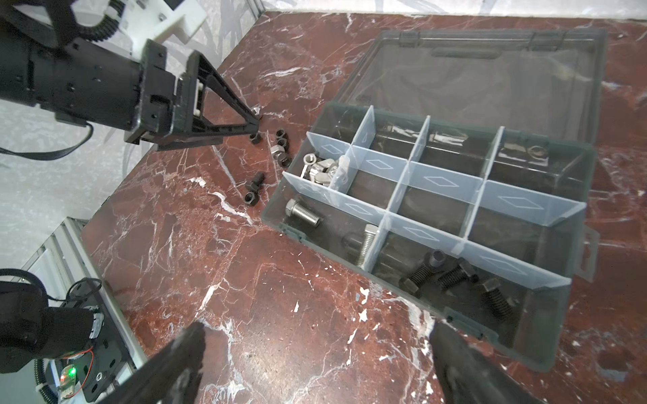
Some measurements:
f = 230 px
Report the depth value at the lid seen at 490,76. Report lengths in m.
0.328 m

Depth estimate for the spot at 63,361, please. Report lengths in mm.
367 mm

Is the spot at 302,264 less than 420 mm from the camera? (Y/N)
Y

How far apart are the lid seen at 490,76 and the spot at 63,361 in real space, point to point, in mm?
778 mm

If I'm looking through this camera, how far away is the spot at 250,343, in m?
0.288 m

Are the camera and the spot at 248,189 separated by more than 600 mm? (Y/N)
N

